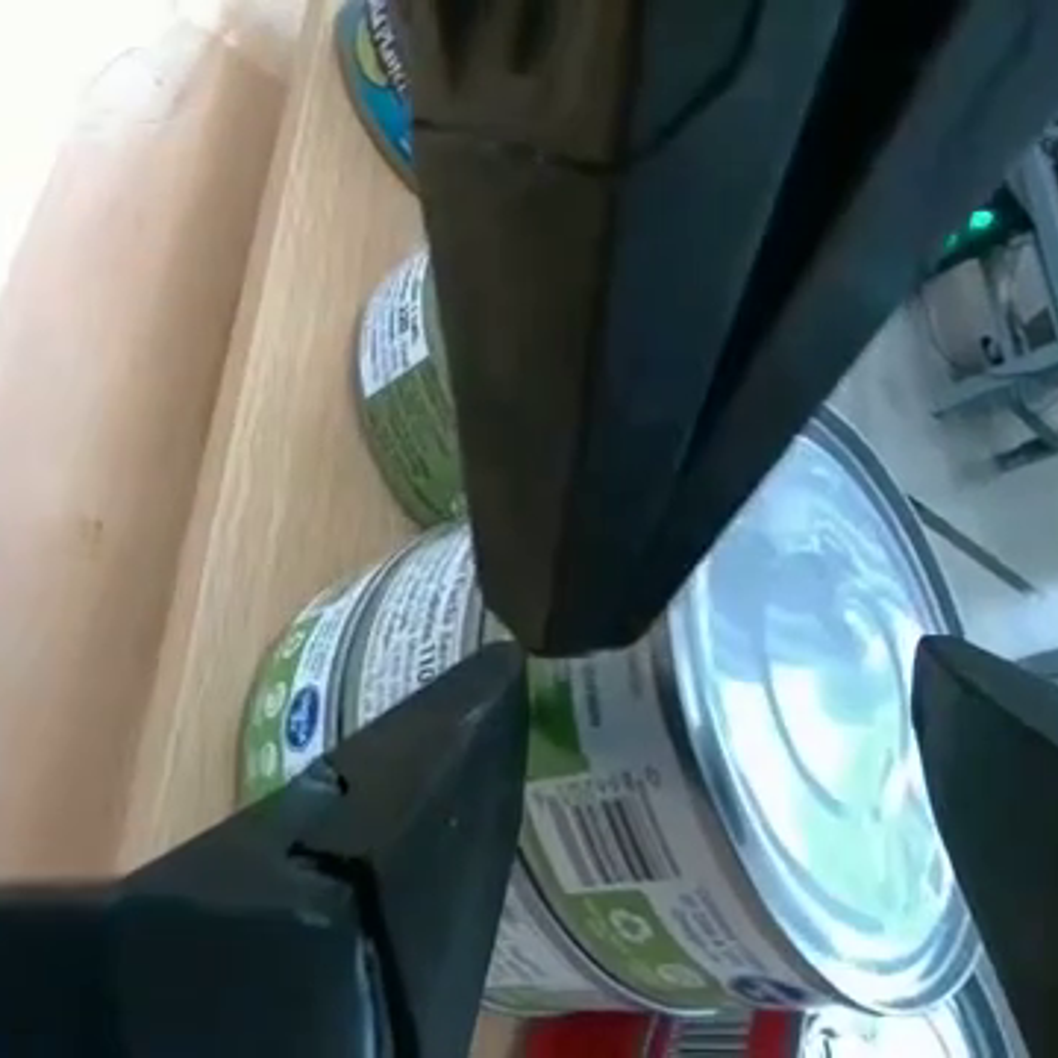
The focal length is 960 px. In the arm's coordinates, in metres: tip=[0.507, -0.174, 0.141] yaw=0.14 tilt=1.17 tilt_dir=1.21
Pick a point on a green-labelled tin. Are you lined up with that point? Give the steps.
Green-labelled tin: at (407, 412)
Where the gripper would land if lowered straight down: (704, 687)
Error right in the image ≈ 0.000 m
Error up in the image ≈ 0.080 m
Image right, in the arm's axes = (cos(yaw), sin(yaw)) = (cos(0.14), sin(0.14)) = (0.990, 0.140)
Image up, in the arm's axes = (-sin(yaw), cos(yaw)) = (-0.140, 0.990)
Move = error right × image right + error up × image up = 0.000 × (0.990, 0.140) + 0.080 × (-0.140, 0.990) = (-0.011, 0.079) m
New position = tip + move = (0.507, -0.174) + (-0.011, 0.079) = (0.496, -0.095) m
Distance to move = √((-0.011)² + 0.079²) = 0.080 m
Lined up (within 0.02 m)? 0.080 ≥ 0.02, so no
